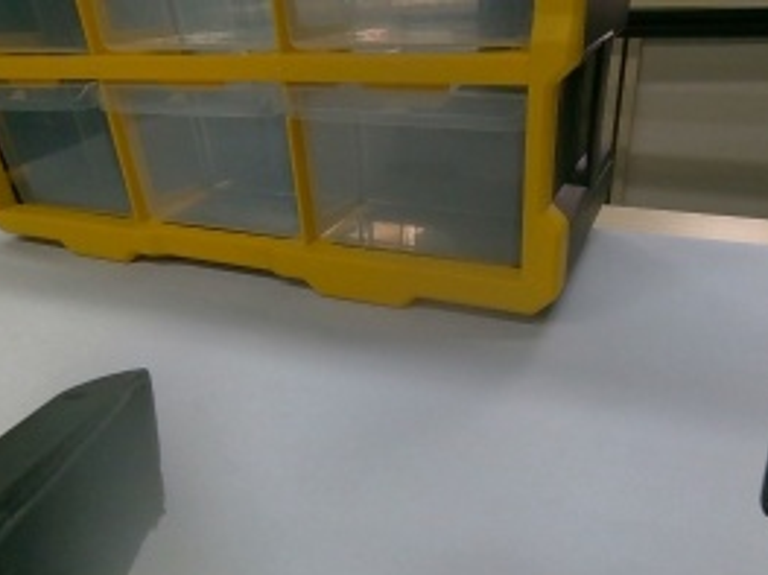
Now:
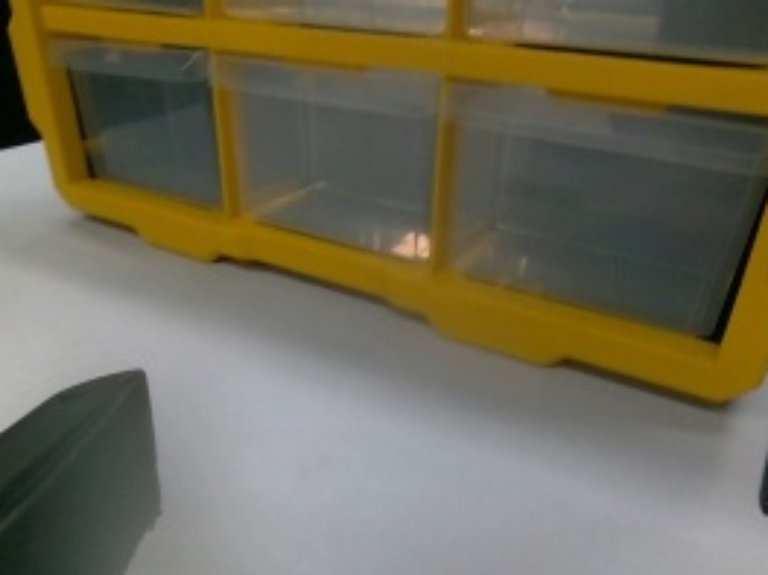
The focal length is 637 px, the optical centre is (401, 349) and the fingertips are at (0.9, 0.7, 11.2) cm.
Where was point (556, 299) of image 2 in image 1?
[407, 252]
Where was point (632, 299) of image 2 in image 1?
[460, 242]
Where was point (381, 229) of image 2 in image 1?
[268, 214]
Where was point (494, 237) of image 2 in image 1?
[364, 209]
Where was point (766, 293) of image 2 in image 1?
[541, 221]
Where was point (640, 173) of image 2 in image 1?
[444, 141]
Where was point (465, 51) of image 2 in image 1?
[294, 60]
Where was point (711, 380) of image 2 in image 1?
[520, 297]
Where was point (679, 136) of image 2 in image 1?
[462, 108]
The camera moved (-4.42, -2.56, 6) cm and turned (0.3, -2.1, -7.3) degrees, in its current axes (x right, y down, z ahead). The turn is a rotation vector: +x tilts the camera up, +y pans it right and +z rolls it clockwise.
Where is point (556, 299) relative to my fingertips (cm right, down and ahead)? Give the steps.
In image 1: (407, 252)
Lens distortion: small
Corrected for the turn = (407, 252) rotated by (-0.3, 2.1, 7.3) degrees = (442, 258)
Disparity in x = 442 - 556 = -114 px
Pixels from centre = 442 - 401 = 41 px
Depth = (focal length * move right - pixels from centre * move ahead) / disparity = (637 * (-4.42) - 41 * 6) / (-114) = (-2815.54 - 246) / (-114) = -3061.54 / (-114) = 26.9 cm
Right of the camera = (x - centre x) * depth / focal length = (556 - 401) * 26.9 / 637 = 6.5 cm
Down from the camera = (y - centre y) * depth / focal length = (299 - 349) * 26.9 / 637 = -2.1 cm
From the fingertips = (right, down, depth) - fingertips = (6.5, -2.1, 26.9) - (0.9, 0.7, 11.2) = (5.6, -2.8, 15.7) cm
Would closing now pinch that exact spot? no
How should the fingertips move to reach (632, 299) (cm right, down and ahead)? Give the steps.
In image 1: (460, 242)
Lens distortion: small
Corrected for the turn = (460, 242) rotated by (-0.3, 2.1, 7.3) degrees = (496, 255)
Disparity in x = 496 - 632 = -136 px
Pixels from centre = 496 - 401 = 95 px
Depth = (focal length * move right - pixels from centre * move ahead) / disparity = (637 * (-4.42) - 95 * 6) / (-136) = (-2815.54 - 570) / (-136) = -3385.54 / (-136) = 24.9 cm
Right of the camera = (x - centre x) * depth / focal length = (632 - 401) * 24.9 / 637 = 9.0 cm
Down from the camera = (y - centre y) * depth / focal length = (299 - 349) * 24.9 / 637 = -2.0 cm
From the fingertips = (right, down, depth) - fingertips = (9.0, -2.0, 24.9) - (0.9, 0.7, 11.2) = (8.1, -2.7, 13.7) cm
Would closing now pinch that exact spot? no
